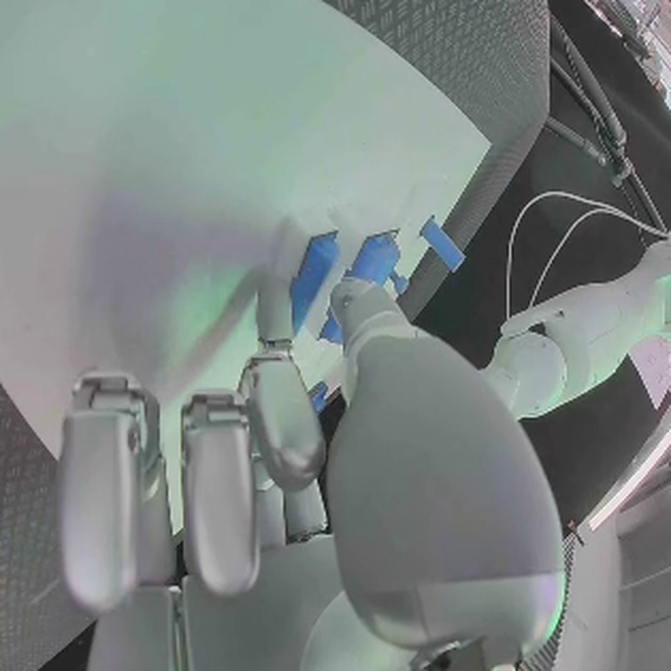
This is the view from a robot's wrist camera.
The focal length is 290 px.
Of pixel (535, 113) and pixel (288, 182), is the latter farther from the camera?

no

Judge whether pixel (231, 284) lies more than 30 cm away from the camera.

no

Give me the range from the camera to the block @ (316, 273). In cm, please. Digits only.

12.1

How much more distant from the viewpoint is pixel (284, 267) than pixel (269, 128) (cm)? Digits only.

4.7

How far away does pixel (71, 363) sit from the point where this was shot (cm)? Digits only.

6.9

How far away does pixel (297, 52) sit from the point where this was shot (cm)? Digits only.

6.9

